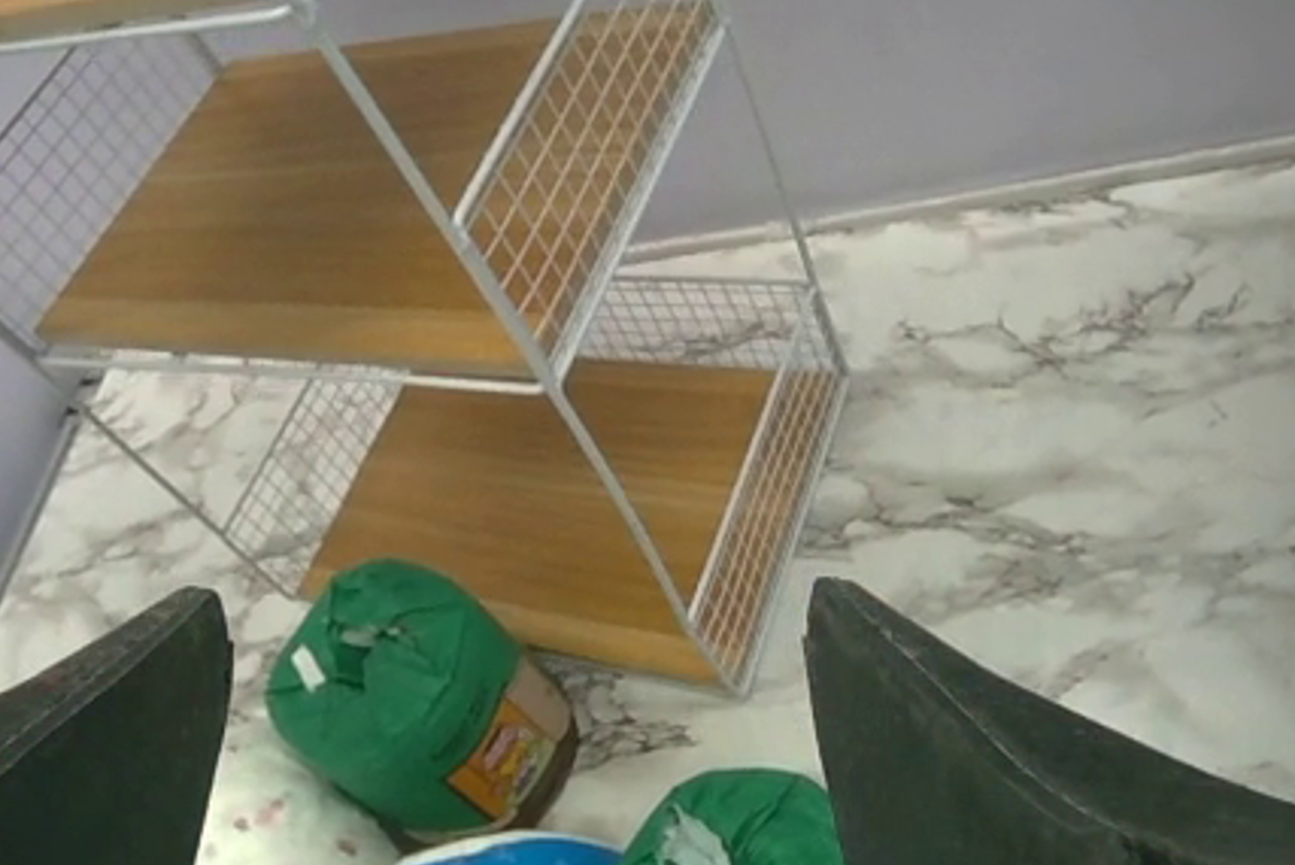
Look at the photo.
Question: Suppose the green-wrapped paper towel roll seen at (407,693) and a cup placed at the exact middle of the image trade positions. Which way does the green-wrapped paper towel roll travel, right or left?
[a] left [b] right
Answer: [b] right

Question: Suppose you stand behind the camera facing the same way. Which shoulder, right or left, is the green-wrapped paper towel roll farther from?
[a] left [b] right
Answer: [b] right

